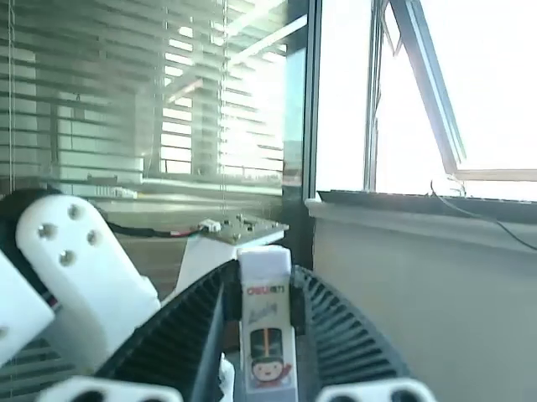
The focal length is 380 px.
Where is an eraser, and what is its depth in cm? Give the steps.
Position in the image: (267, 327)
Edge pixels: (241, 326), (290, 323)
Span in the image = √((290 − 241)² + (326 − 323)²) = 49 px
Physical span ≈ 1.6 cm
Depth = focal length × physical span / span in the image = 380 × 1.6 / 49 = 12.4 cm
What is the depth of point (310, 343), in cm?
9.1
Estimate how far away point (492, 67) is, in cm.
76.7
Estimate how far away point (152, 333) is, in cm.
9.2
